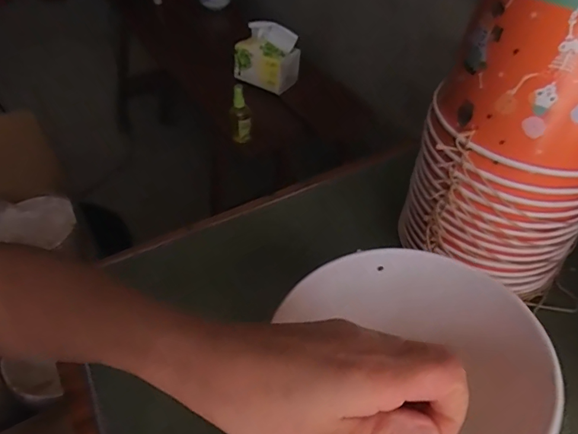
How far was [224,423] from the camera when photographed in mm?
199

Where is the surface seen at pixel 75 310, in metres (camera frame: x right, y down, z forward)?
(-0.135, 0.059, 0.289)

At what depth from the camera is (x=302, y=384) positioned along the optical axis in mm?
194

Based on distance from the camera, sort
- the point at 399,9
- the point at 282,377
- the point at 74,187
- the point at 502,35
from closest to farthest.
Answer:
1. the point at 282,377
2. the point at 502,35
3. the point at 399,9
4. the point at 74,187

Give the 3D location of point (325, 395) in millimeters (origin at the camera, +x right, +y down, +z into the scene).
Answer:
(16, 75, 192)

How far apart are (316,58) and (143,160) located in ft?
2.358

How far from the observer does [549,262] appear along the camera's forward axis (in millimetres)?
423

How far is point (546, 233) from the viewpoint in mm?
386

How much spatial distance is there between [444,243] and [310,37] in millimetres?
961

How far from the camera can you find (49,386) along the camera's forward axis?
678 mm

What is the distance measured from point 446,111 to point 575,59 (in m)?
0.101

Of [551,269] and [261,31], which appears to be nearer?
[551,269]

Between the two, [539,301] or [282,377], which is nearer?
[282,377]

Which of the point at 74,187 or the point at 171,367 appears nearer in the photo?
the point at 171,367

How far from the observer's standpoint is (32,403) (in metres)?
0.639

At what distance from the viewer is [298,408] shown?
19.1 cm

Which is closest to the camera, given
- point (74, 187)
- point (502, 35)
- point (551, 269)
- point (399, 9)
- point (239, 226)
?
point (502, 35)

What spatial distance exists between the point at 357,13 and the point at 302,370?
1.184 meters

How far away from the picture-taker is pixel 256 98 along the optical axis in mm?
950

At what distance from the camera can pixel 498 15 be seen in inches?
12.63

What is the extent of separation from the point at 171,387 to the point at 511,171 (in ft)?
0.955

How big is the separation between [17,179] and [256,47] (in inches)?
22.54

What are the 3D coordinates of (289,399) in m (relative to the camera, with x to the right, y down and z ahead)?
(0.000, 0.077, 0.192)
